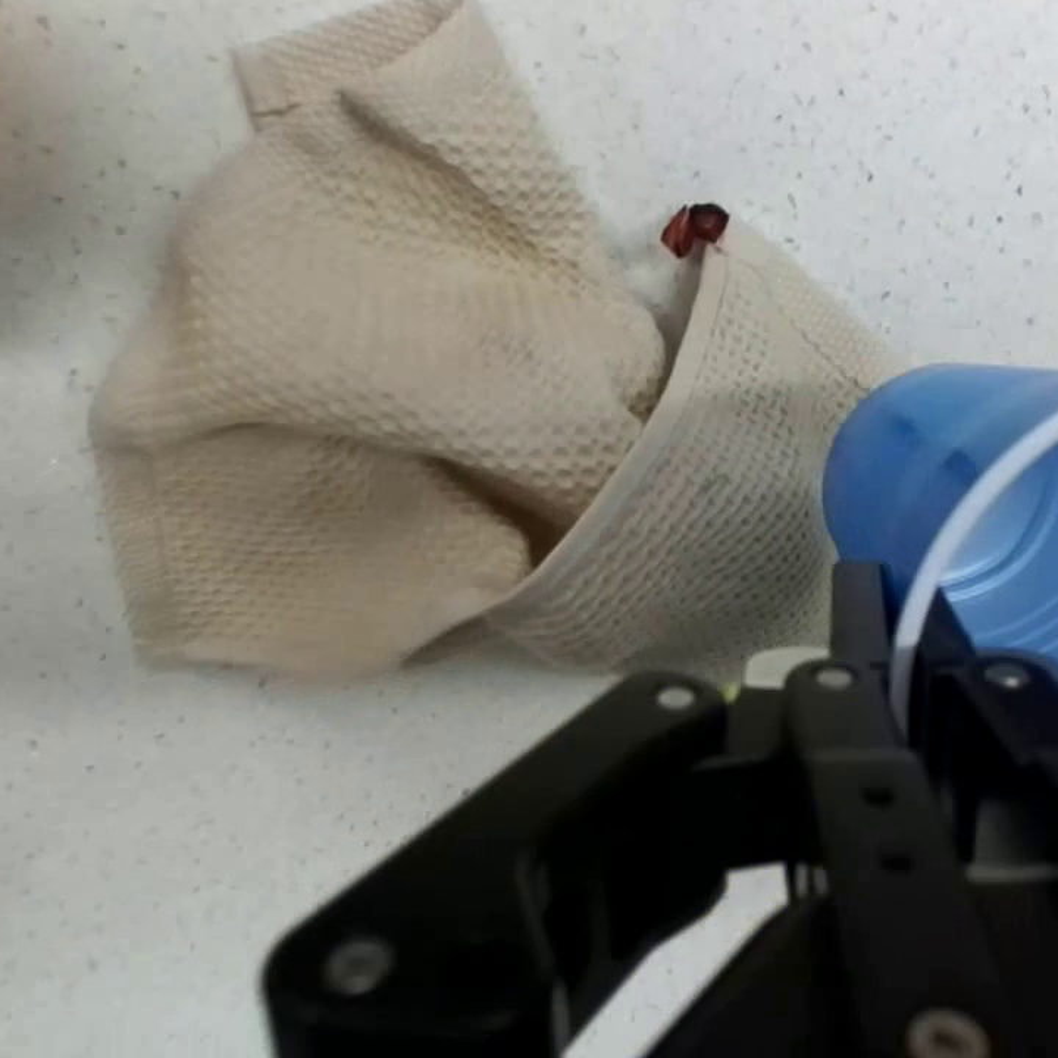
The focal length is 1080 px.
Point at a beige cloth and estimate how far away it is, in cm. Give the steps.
Location: (393, 472)
Opposite edges: (132, 344), (856, 324)
Span in the image = √((856 − 132)² + (344 − 324)²) = 724 px
True span ≈ 20.4 cm
Distance from the camera = focal length × true span / span in the image = 1080 × 20.4 / 724 = 30.4 cm
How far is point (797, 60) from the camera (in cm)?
29.7
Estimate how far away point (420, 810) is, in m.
0.40
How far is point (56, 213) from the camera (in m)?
0.30
